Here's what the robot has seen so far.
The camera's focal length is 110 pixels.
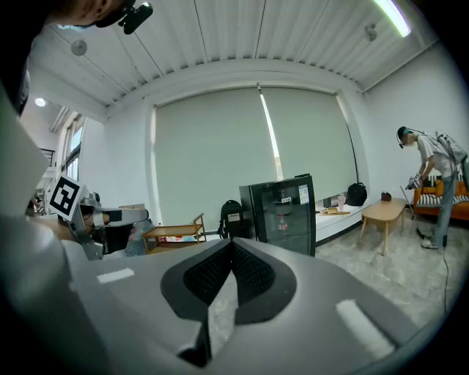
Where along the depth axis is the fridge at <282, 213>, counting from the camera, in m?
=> 0.63
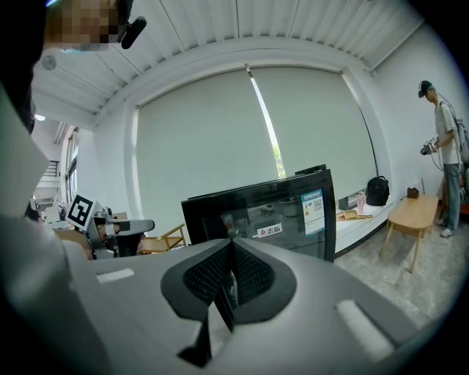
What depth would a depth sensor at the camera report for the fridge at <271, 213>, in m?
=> 0.26
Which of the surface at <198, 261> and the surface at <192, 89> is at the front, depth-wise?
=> surface at <198, 261>
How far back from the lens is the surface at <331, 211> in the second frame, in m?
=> 0.26
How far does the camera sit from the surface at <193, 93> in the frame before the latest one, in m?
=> 1.50
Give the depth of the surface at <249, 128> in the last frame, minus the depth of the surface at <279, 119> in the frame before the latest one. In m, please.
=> -0.39
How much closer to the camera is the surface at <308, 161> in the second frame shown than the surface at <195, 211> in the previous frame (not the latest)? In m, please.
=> 0.42
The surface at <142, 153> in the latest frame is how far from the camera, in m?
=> 1.29
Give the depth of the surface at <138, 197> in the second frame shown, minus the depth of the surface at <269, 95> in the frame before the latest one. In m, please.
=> -0.26
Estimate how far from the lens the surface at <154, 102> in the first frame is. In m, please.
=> 1.46
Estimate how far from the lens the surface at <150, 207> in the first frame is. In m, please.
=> 1.37
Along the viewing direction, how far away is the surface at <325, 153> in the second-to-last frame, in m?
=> 1.54
